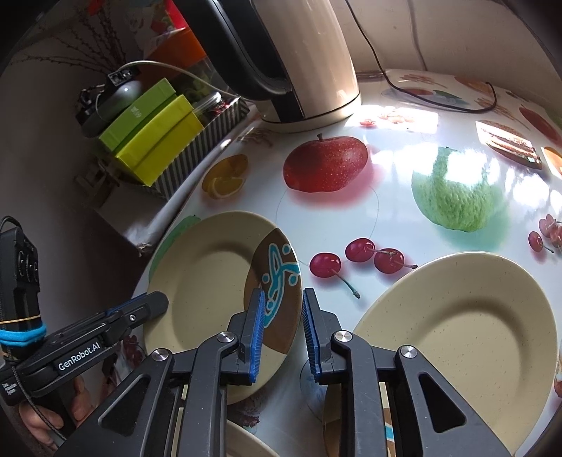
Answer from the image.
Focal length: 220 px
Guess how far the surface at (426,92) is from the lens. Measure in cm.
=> 19.6 centimeters.
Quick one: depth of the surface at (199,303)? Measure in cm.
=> 15.3 centimeters.
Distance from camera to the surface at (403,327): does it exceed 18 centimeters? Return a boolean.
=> False
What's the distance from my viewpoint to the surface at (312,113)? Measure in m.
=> 0.209 meters.
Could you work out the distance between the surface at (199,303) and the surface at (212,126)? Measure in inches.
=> 10.8 inches.
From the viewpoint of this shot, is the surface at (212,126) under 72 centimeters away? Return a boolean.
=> True
